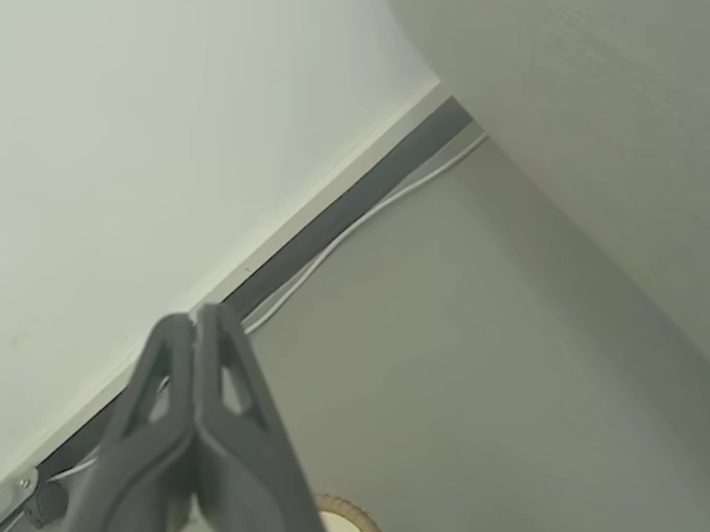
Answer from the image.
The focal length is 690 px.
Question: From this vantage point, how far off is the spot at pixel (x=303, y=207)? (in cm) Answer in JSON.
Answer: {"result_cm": 84.0}

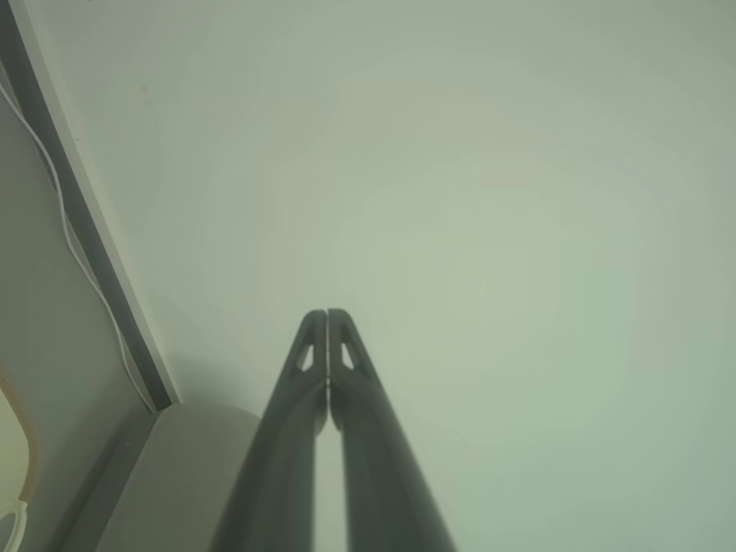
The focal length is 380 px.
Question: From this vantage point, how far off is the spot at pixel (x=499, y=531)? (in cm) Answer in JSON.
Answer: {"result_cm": 119.8}

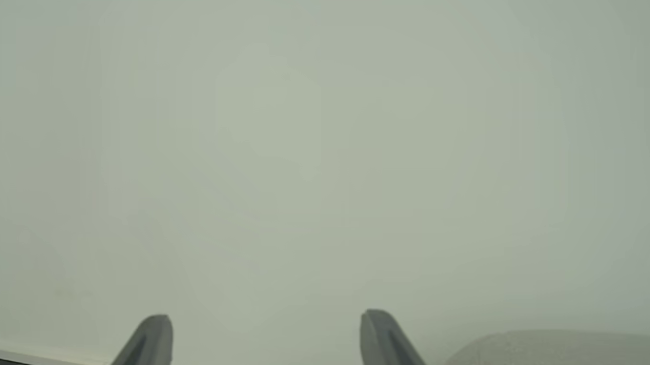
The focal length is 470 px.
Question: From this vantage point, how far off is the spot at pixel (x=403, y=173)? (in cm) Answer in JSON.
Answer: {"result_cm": 59.3}

